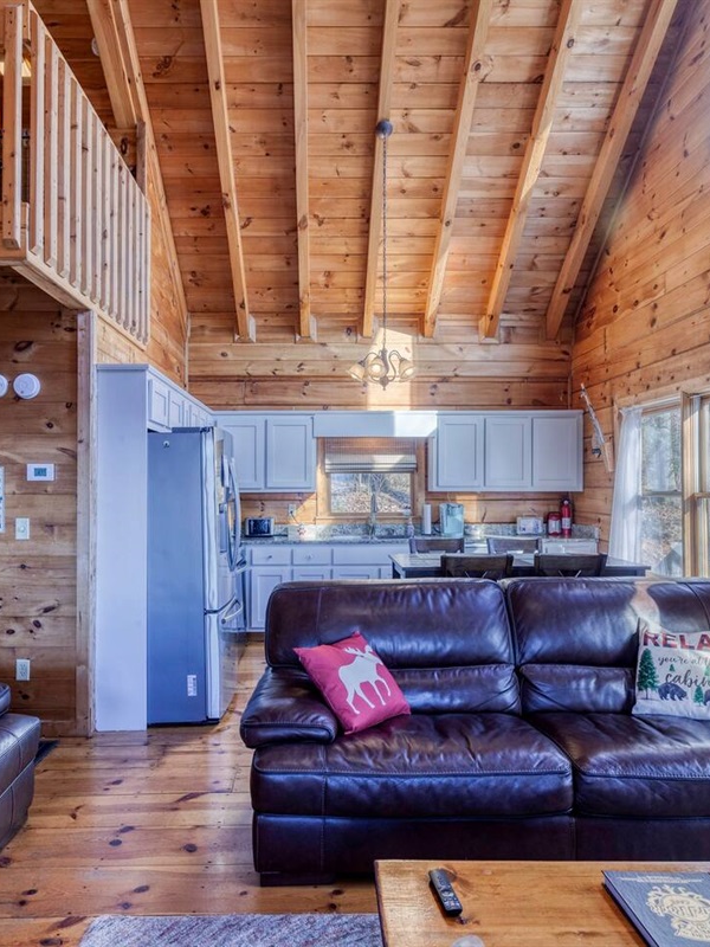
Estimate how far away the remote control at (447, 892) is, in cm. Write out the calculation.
Opposite edges: (437, 867), (453, 918)
Actual size across the line of sight ≈ 12.6 cm
Size in pixels = √((453 − 437)² + (918 − 867)²) = 53 px
Focal length ≈ 660 px
Depth = focal length × actual size / size in pixels = 660 × 12.6 / 53 = 156.9 cm
